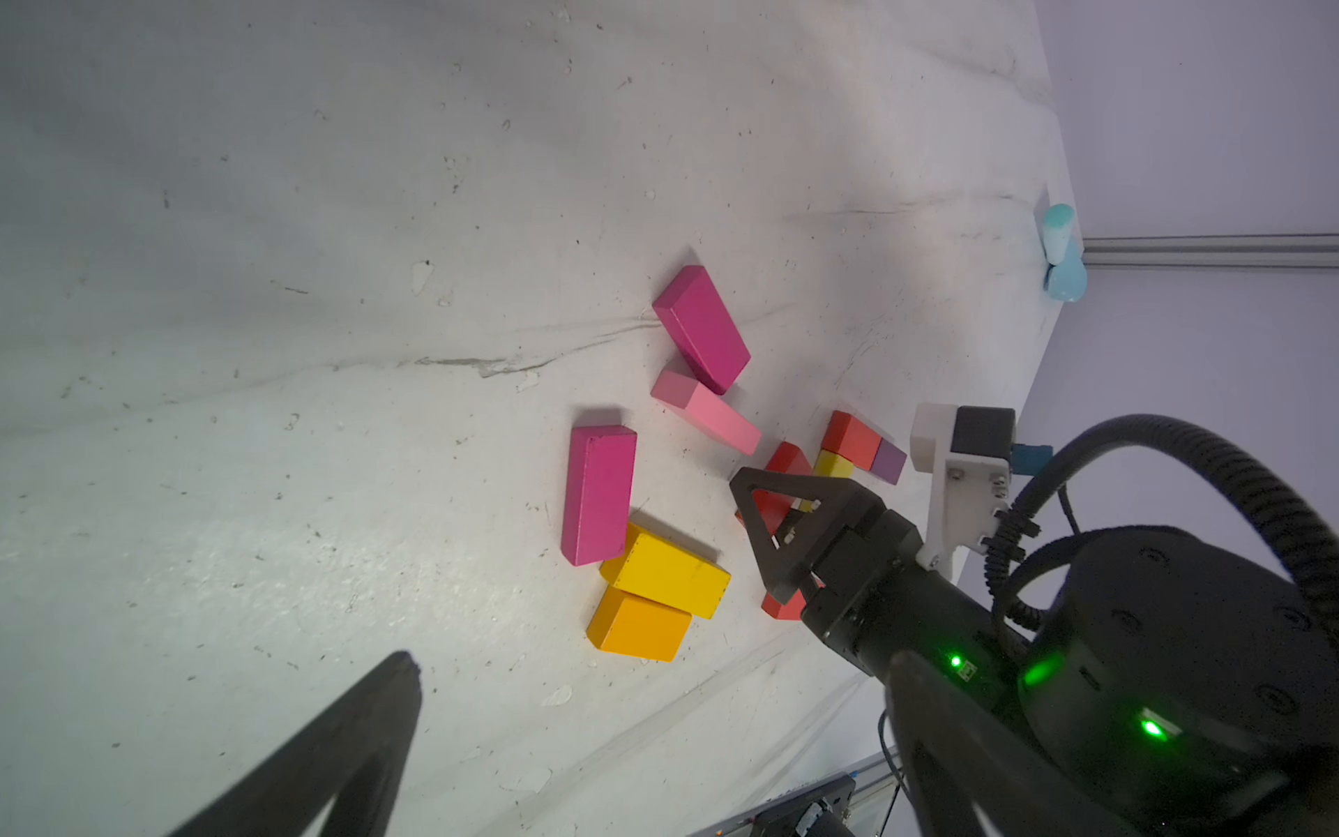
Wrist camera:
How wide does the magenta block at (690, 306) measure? 3.2 cm
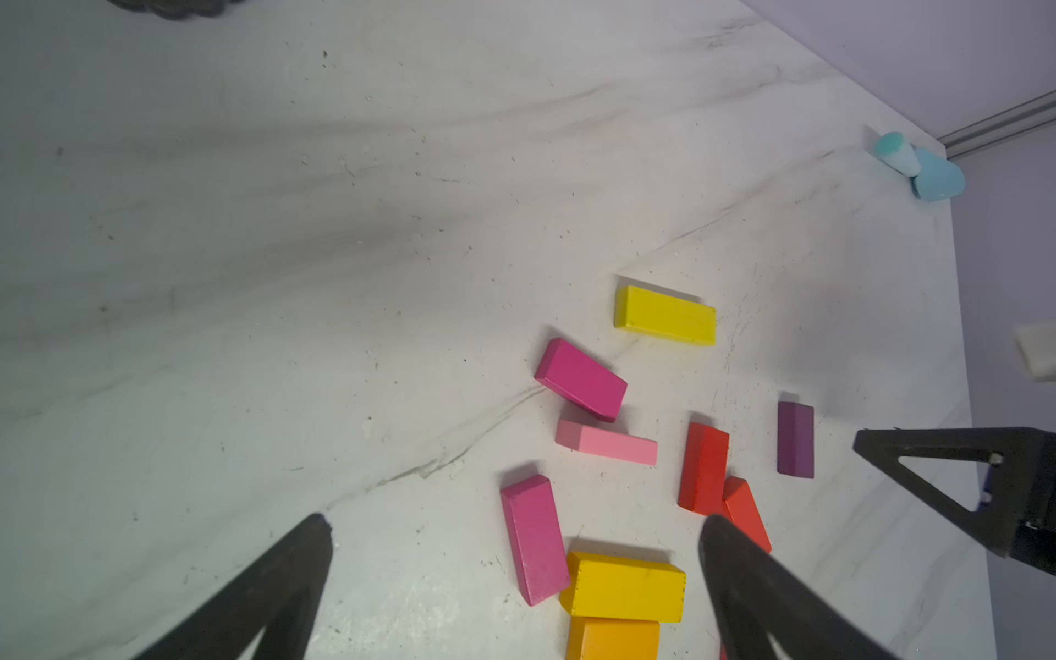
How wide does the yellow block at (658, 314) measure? 3.1 cm
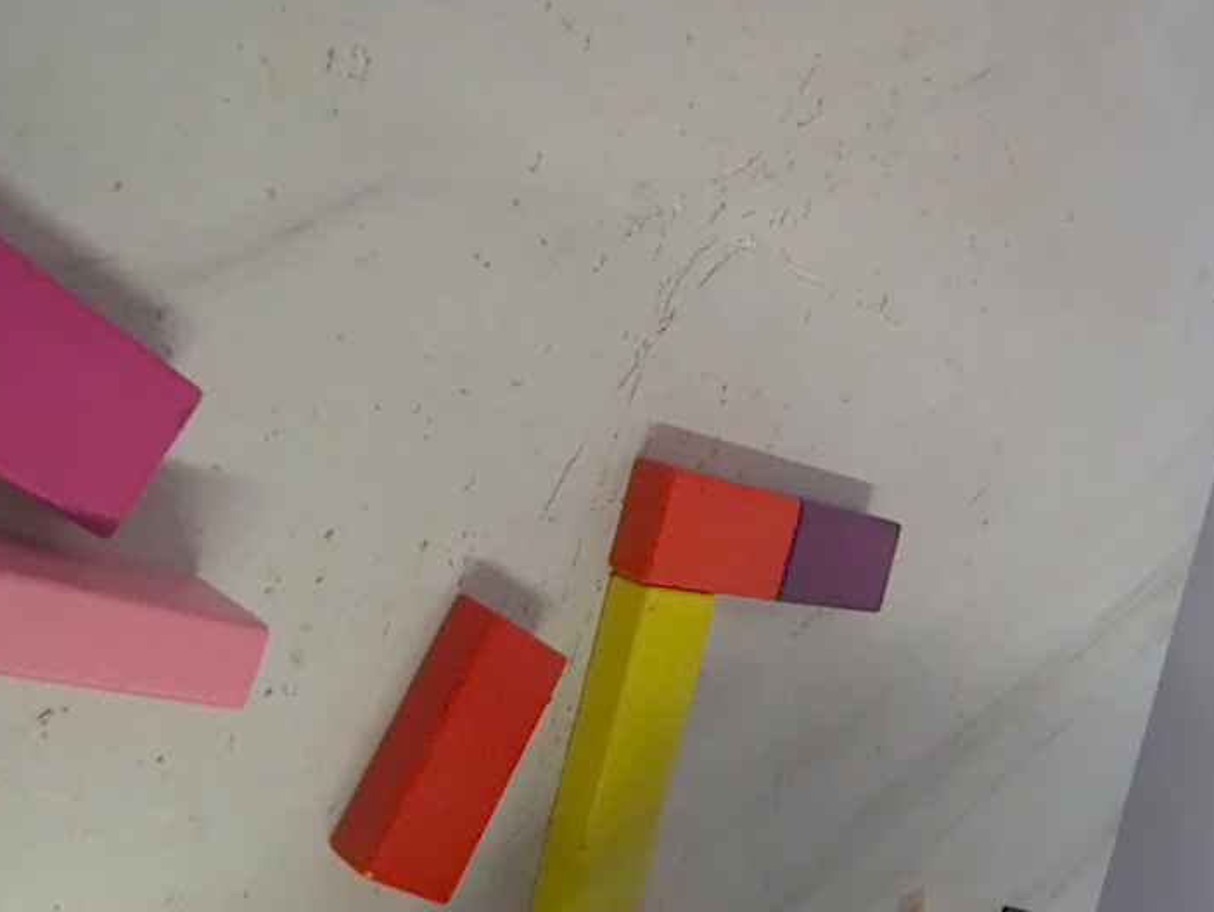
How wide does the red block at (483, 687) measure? 3.0 cm
